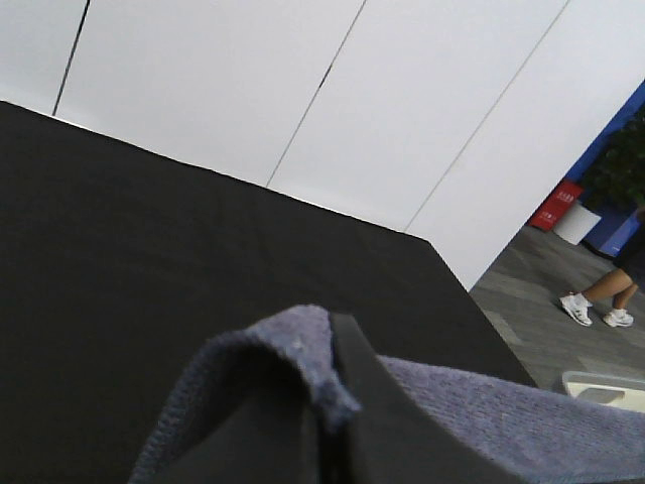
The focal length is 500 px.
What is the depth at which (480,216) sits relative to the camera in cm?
133.8

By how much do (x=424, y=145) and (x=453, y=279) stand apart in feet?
1.011

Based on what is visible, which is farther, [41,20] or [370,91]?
[370,91]

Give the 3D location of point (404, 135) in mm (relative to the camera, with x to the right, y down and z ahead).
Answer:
(186, -187, 1100)

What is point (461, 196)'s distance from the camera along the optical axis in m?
1.269

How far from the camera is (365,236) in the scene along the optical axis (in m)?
1.044

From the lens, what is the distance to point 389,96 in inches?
40.65

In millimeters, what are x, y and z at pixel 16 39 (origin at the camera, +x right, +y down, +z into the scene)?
(-471, -279, 777)

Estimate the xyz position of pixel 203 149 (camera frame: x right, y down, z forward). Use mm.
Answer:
(-226, -135, 957)

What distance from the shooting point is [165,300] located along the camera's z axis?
595mm

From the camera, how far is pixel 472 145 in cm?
118.7

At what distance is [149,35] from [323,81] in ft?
1.045

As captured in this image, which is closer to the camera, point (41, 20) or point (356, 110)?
point (41, 20)

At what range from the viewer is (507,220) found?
1388 mm

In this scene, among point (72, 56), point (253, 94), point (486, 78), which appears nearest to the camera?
point (72, 56)

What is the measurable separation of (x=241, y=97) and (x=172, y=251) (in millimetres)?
372

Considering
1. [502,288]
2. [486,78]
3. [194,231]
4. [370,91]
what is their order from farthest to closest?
[502,288] > [486,78] > [370,91] > [194,231]

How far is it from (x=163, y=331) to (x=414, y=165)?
760 millimetres

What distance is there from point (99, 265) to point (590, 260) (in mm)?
5392

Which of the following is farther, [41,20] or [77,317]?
[41,20]

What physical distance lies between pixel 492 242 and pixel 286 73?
81.1 centimetres

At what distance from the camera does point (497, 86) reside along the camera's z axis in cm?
111.3

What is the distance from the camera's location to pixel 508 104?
1155 mm
